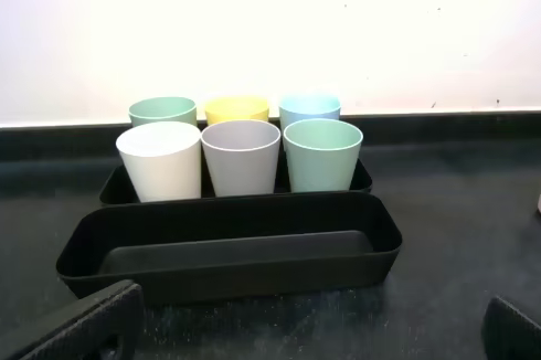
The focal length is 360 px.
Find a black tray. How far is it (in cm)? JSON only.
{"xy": [225, 247], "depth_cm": 32.5}
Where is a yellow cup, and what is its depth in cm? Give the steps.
Pixel: (227, 108)
Edges: (205, 111), (268, 107)
Span in the image = √((268 − 205)² + (111 − 107)²) = 63 px
Real span ≈ 7.1 cm
Distance from the camera = focal length × real span / span in the image = 360 × 7.1 / 63 = 40.6 cm
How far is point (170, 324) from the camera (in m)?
0.260
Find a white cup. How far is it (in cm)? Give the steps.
Pixel: (159, 145)
Edges: (157, 123), (162, 200)
Span in the image = √((162 − 157)² + (200 − 123)²) = 77 px
Real span ≈ 7.2 cm
Distance from the camera = focal length × real span / span in the image = 360 × 7.2 / 77 = 33.7 cm
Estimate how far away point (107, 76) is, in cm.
42.0
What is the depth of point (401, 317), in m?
0.268
